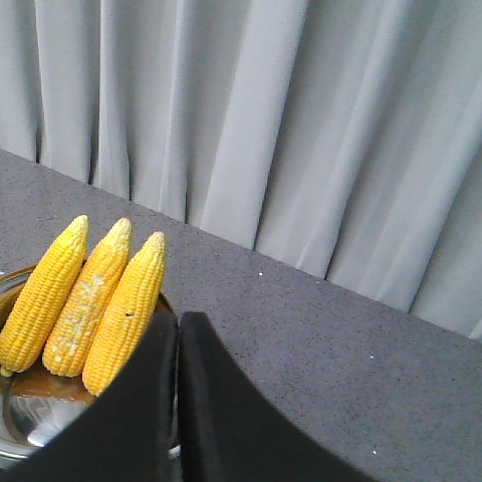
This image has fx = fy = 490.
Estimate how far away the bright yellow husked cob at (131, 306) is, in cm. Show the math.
Real span ≈ 17.8 cm
Endpoints: (92, 393), (163, 236)
Span in pixels = √((163 - 92)² + (393 - 236)²) = 172 px
Distance from the camera = focal length × real span / span in pixels = 490 × 17.8 / 172 = 50.7 cm
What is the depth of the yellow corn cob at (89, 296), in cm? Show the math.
Real span ≈ 17.9 cm
Endpoints: (57, 374), (122, 218)
Span in pixels = √((122 - 57)² + (374 - 218)²) = 169 px
Distance from the camera = focal length × real span / span in pixels = 490 × 17.9 / 169 = 51.9 cm
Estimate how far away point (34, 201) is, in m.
0.887
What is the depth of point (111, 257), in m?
0.530
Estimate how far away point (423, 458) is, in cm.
55.8
